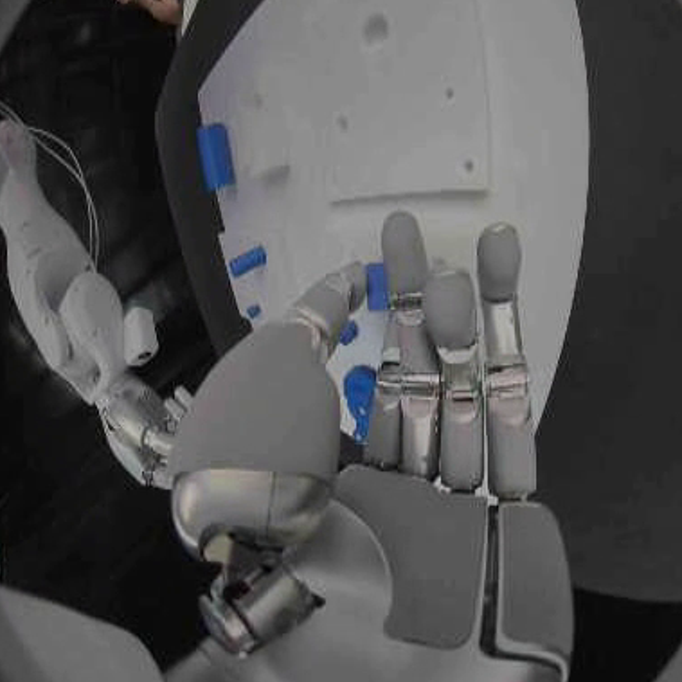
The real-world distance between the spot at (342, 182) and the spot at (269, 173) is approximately 9.2 centimeters.
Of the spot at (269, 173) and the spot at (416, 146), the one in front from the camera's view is the spot at (416, 146).
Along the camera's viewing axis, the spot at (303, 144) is 16.8 centimeters out.
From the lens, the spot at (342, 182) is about 15.4 centimeters away.
